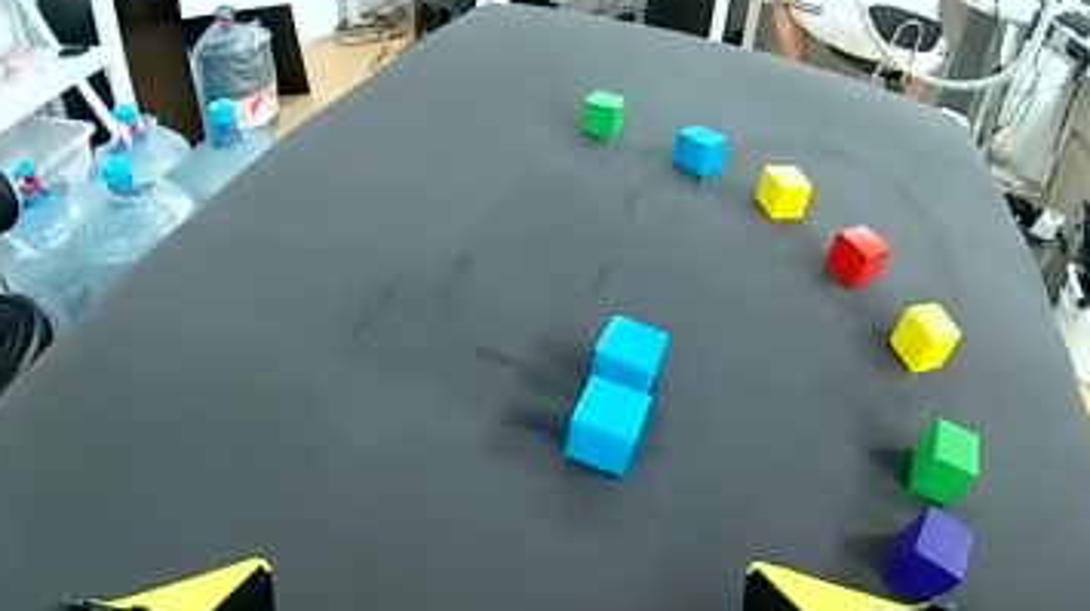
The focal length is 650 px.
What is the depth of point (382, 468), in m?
0.296
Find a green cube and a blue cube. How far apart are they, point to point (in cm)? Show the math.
Green cube: pixel (944, 477), depth ≈ 27.2 cm
Blue cube: pixel (609, 416), depth ≈ 28.6 cm
Difference in the image plane ≈ 18.3 cm
Depth difference = 28.6 - 27.2 = 1.4 cm
Straight-line distance = √(difference in the image plane² + depth difference²) = √(18.3² + 1.4²) = 18.4 cm
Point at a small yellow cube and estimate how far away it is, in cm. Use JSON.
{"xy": [787, 191], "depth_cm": 44.4}
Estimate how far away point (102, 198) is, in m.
1.090
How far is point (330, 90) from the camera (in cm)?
228.1
